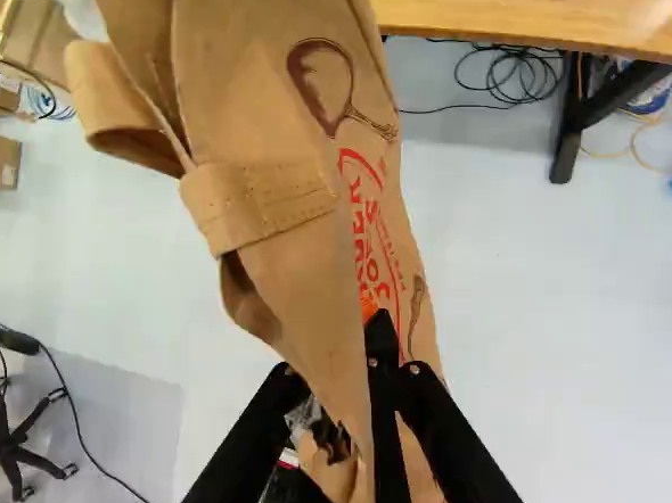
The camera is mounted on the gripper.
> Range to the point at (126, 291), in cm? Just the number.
136.7
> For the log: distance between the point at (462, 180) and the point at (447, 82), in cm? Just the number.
42.3
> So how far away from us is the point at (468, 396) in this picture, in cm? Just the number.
104.4
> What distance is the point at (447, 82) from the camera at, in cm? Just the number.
111.2
